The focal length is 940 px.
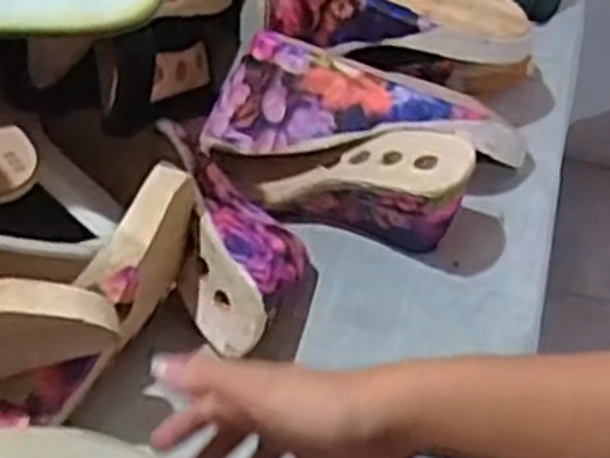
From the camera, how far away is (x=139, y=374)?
642mm

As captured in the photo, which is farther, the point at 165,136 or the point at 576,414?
the point at 165,136

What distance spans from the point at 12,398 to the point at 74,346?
0.212ft

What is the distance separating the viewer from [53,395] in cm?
58.3

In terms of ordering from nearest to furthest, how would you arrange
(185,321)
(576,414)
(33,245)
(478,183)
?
(576,414)
(33,245)
(185,321)
(478,183)

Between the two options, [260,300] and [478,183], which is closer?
[260,300]

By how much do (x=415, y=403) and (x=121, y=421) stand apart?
29.1 cm

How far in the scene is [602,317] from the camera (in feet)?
5.146

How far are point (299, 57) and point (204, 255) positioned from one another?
0.162 m

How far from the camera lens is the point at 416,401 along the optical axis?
1.336 feet

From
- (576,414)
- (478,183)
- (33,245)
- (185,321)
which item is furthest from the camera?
(478,183)

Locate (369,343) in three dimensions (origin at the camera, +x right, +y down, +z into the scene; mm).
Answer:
(45, 79, 651)

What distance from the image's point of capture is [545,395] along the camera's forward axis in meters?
0.400

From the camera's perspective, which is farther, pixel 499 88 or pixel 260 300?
pixel 499 88

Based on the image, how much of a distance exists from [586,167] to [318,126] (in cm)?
113.8

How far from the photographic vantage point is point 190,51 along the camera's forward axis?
0.729m

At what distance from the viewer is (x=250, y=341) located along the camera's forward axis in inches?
23.92

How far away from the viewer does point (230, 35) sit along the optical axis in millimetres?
773

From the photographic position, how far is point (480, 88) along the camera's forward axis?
2.562 ft

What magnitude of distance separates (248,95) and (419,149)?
0.131 meters

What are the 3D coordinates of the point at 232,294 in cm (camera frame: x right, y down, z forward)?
(-4.6, 4.2, 61.3)

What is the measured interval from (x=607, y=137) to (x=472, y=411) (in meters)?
1.314

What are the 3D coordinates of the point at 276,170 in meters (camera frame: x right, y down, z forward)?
(-0.021, -0.044, 0.704)
